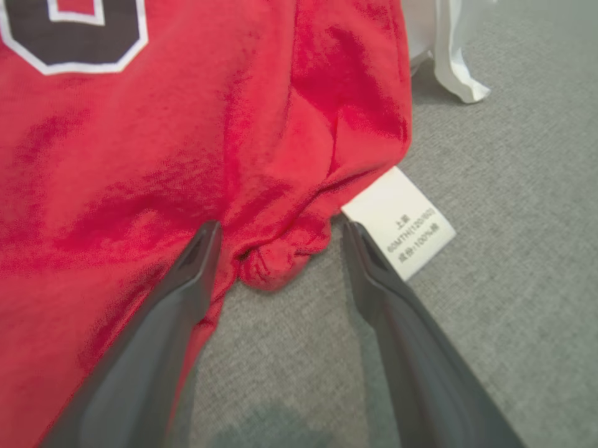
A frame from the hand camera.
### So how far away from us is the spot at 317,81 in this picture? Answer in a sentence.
The camera's distance to the spot at 317,81 comes out to 4.9 inches.

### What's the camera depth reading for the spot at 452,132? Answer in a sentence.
From the viewpoint of this photo, the spot at 452,132 is 5.8 inches away.

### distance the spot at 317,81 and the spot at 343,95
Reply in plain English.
Straight-line distance, the spot at 317,81 to the spot at 343,95: 0.5 inches.

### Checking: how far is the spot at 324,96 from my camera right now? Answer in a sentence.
The camera sees the spot at 324,96 at a depth of 5.0 inches.

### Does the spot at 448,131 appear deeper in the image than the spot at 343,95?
Yes.

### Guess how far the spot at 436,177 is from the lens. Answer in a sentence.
The distance from the camera to the spot at 436,177 is 5.2 inches.

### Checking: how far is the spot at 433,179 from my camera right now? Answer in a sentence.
In camera coordinates, the spot at 433,179 has a depth of 5.2 inches.

